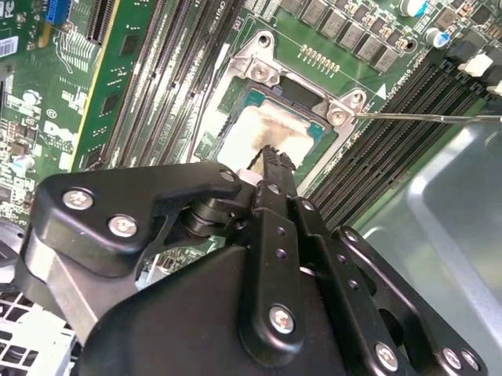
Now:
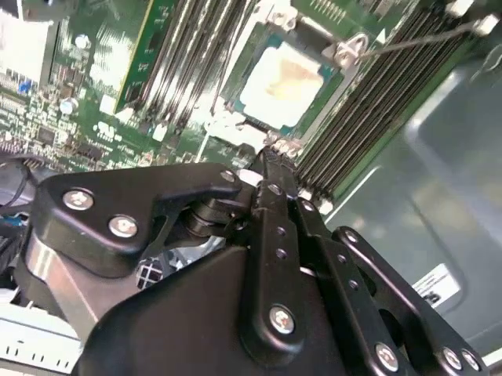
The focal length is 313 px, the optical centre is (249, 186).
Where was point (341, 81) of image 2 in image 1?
[335, 140]
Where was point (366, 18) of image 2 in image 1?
[364, 72]
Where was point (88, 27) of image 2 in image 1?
[36, 82]
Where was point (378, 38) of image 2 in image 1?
[378, 94]
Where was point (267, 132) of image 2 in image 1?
hidden
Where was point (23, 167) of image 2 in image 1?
out of view
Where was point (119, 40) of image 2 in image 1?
[74, 95]
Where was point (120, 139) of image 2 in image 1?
hidden
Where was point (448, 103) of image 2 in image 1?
[458, 166]
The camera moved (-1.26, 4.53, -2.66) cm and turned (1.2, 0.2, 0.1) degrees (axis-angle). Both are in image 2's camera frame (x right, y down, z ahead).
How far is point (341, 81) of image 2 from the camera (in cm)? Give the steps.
Match in image 1: (335, 140)
Lens distortion: small
Without the rotation = (335, 140) rotated by (-1.2, -0.2, -0.1) degrees = (334, 147)
Disparity in y = 147 − 81 = 66 px
Pixels from centre = 147 − 186 = -39 px
Depth = (focal length × move down − pixels from centre × move ahead) / disparity = (313 × 4.53 − (-39) × (-2.66)) / 66 = (1417.89 − 103.74) / 66 = 1314.15 / 66 = 19.9 cm
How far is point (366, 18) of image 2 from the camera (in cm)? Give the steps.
Match in image 1: (364, 72)
Lens distortion: small
Without the rotation = (364, 72) rotated by (-1.2, -0.2, -0.1) degrees = (362, 79)
Disparity in y = 79 − 18 = 61 px
Pixels from centre = 79 − 186 = -107 px
Depth = (focal length × move down − pixels from centre × move ahead) / disparity = (313 × 4.53 − (-107) × (-2.66)) / 61 = (1417.89 − 284.62) / 61 = 1133.27 / 61 = 18.6 cm
